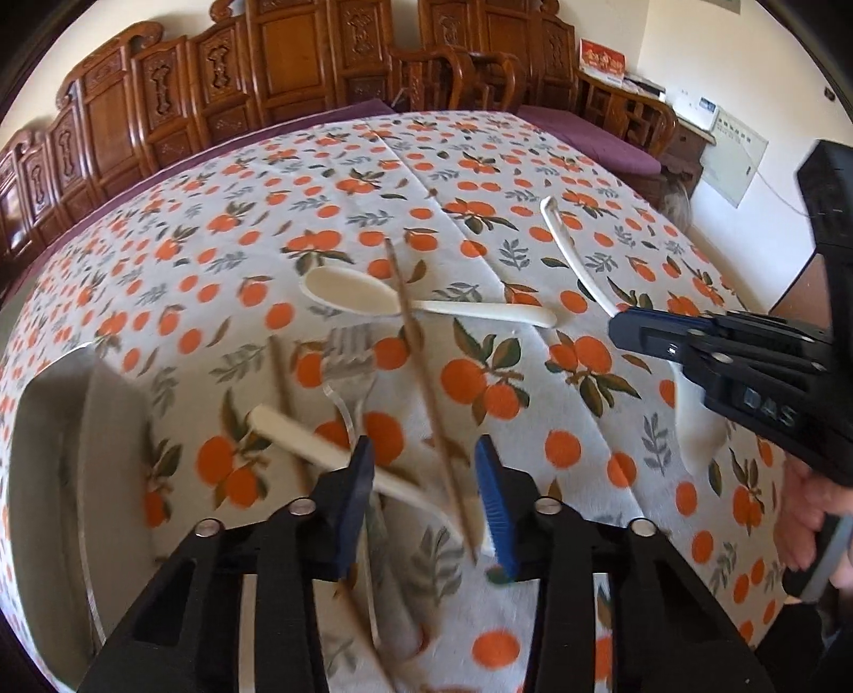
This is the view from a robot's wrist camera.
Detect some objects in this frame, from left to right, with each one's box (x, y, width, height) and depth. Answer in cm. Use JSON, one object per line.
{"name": "purple seat cushion", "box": [251, 99, 145, 39], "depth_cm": 79.5}
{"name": "wooden chopstick", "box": [268, 334, 128, 359], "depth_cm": 14.2}
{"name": "silver fork", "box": [321, 324, 100, 335], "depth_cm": 15.7}
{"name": "purple seat cushion", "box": [518, 105, 143, 71], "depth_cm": 68.9}

